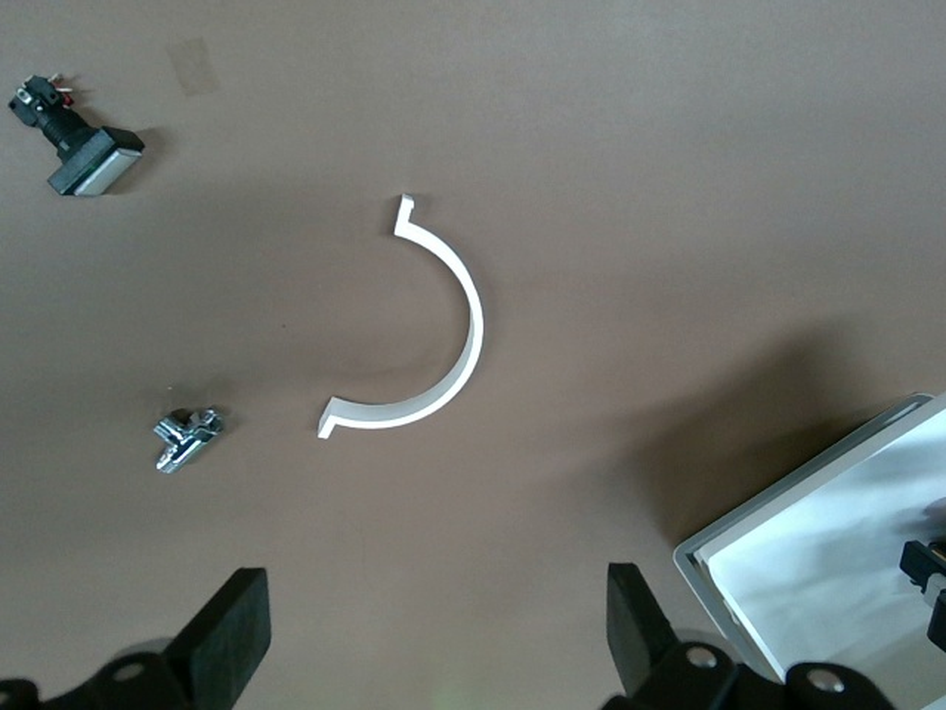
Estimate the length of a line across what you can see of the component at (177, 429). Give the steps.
Real span ≈ 3.4 cm
Endpoints: (166, 417), (197, 451)
Span in pixels = √((197 - 166)² + (451 - 417)²) = 46 px
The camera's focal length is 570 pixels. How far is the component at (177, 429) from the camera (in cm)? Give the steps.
Depth = focal length × real span / span in pixels = 570 × 3.4 / 46 = 42.1 cm
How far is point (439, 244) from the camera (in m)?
0.400
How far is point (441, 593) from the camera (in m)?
0.549
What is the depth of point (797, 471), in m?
0.549
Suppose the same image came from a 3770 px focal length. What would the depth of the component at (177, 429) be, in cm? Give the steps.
Depth = focal length × real span / span in pixels = 3770 × 3.4 / 46 = 278.7 cm
